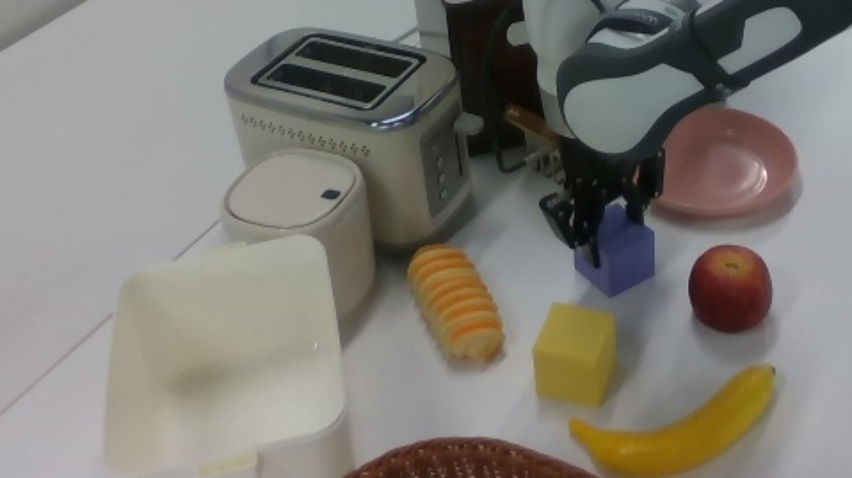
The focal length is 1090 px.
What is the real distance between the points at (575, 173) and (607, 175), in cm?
3.0
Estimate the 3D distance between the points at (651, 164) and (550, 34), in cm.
22.3
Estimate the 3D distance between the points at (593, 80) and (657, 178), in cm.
29.9
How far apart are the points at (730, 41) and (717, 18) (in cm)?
1.8
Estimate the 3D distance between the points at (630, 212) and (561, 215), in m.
0.113
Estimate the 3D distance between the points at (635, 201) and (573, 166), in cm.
9.8
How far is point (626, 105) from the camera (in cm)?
80.4
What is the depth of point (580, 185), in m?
1.027
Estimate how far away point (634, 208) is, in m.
1.099
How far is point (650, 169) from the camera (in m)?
1.081
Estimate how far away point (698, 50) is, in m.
0.759
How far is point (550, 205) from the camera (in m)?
1.031
